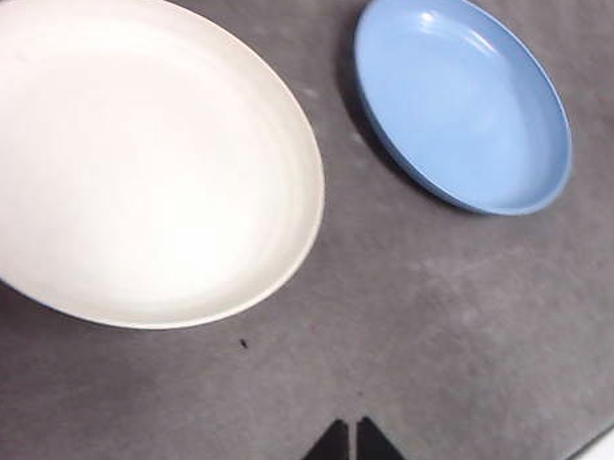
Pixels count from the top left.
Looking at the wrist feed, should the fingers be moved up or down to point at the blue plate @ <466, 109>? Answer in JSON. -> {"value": "up"}
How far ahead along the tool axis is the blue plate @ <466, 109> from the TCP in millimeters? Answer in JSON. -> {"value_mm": 404}
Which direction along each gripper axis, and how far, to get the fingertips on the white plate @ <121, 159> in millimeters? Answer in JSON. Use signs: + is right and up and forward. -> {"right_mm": -129, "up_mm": 23, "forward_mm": 232}
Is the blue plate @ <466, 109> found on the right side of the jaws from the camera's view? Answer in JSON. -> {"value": true}
